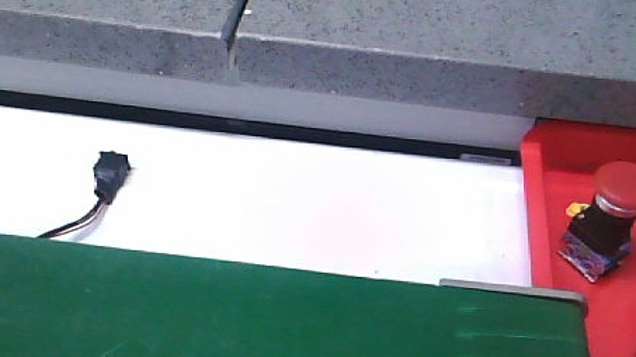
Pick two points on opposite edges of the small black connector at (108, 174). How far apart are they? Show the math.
Real span ≈ 3.7 cm
Endpoints: (99, 199), (118, 153)
Span in the image = √((118 − 99)² + (199 − 153)²) = 50 px
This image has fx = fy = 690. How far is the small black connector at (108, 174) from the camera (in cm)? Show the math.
Distance from the camera = focal length × real span / span in the image = 690 × 3.7 / 50 = 51.1 cm
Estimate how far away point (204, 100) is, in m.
0.529
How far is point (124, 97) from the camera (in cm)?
53.9
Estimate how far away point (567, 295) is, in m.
0.368
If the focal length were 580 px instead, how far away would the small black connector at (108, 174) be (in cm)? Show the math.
Distance from the camera = focal length × real span / span in the image = 580 × 3.7 / 50 = 42.9 cm
